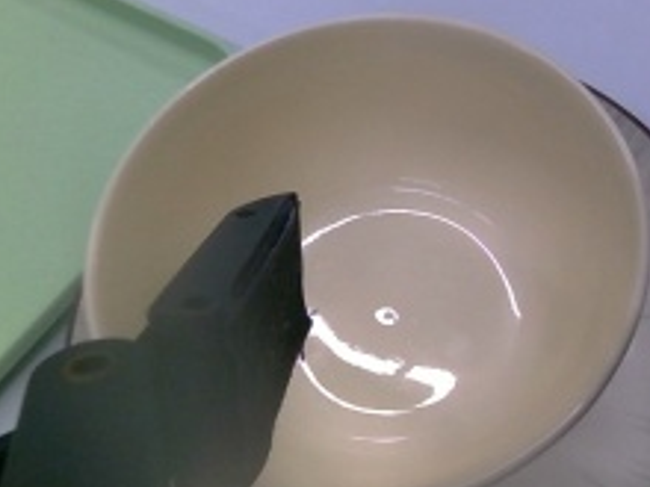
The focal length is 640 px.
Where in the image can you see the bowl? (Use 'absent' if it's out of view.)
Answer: [421, 187]
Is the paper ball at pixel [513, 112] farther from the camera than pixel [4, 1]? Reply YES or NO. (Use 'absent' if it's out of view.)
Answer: absent
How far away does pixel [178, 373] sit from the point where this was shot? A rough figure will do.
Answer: 3 inches
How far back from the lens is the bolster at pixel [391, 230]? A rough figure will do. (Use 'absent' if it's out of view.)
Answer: absent
